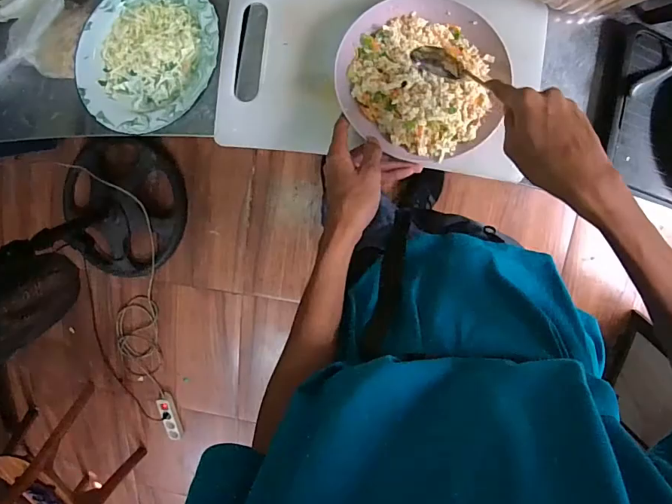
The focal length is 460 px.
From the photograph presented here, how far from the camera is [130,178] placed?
137.8cm

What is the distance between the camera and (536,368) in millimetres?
336

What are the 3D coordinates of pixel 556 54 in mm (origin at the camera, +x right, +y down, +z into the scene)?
(280, -265, 512)

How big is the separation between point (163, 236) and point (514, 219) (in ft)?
3.607

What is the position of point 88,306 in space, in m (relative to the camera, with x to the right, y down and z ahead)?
(-0.932, 0.184, 1.551)

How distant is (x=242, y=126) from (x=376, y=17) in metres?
0.212

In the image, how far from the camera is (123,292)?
4.997 ft

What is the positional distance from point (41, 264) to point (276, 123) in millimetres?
664

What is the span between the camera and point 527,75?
0.509 meters

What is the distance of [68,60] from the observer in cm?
52.5

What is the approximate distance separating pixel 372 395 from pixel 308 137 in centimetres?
33.9

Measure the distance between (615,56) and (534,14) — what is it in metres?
0.127

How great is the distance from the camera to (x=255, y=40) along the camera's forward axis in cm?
53.5

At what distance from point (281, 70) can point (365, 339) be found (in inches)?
13.54

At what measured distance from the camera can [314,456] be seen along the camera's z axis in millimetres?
295

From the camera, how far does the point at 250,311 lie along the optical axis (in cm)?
149.0

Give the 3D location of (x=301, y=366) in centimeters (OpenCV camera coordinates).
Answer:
(-3.2, 10.6, 41.8)

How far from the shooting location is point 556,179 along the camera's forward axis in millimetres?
317
